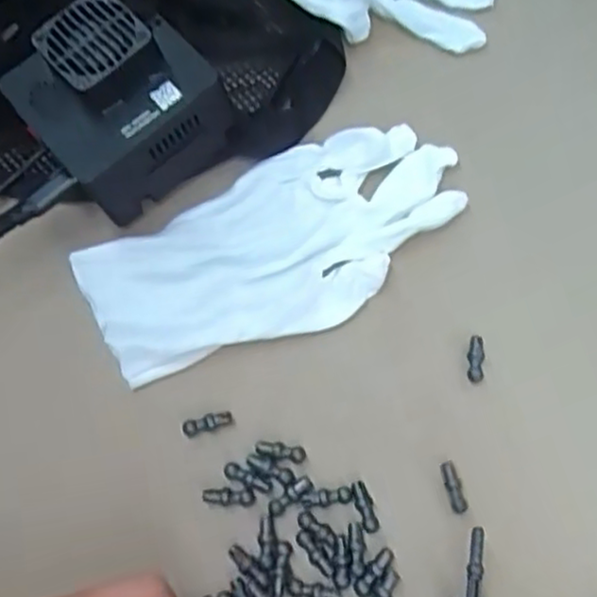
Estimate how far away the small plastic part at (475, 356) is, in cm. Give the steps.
Edge pixels: (475, 335), (475, 383)
Real size ≈ 2.2 cm
Size in the image = 383 − 335 = 48 px
Focal length ≈ 720 px
Depth = focal length × real size ÷ size in the image = 720 × 2.2 ÷ 48 = 33.0 cm
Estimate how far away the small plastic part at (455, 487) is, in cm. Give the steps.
Edge pixels: (445, 461), (461, 514)
Real size ≈ 2.3 cm
Size in the image = √((461 − 445)² + (514 − 461)²) = 55 px
Depth = focal length × real size ÷ size in the image = 720 × 2.3 ÷ 55 = 30.1 cm
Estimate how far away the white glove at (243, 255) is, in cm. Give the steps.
Edge pixels: (101, 333), (457, 164)
Real size ≈ 18.2 cm
Size in the image = √((457 − 101)² + (333 − 164)²) = 394 px
Depth = focal length × real size ÷ size in the image = 720 × 18.2 ÷ 394 = 33.3 cm
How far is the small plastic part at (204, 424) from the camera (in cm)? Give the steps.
Edge pixels: (181, 431), (233, 416)
Real size ≈ 2.2 cm
Size in the image = √((233 − 181)² + (431 − 416)²) = 54 px
Depth = focal length × real size ÷ size in the image = 720 × 2.2 ÷ 54 = 29.3 cm
